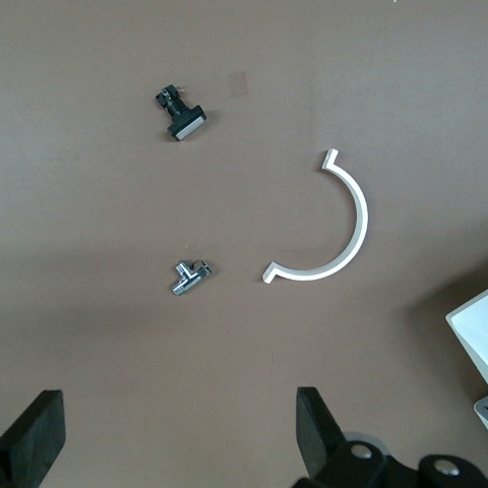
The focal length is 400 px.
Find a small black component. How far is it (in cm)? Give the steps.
Pixel: (187, 119)
Endpoints: (158, 93), (194, 129)
Span in pixels = sqrt((194 - 158)^2 + (129 - 93)^2) = 51 px
Real span: about 6.5 cm
Distance from the camera = focal length * real span / span in pixels = 400 * 6.5 / 51 = 51.0 cm
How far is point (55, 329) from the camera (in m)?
0.581
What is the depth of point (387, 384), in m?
0.575
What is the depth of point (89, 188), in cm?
54.1
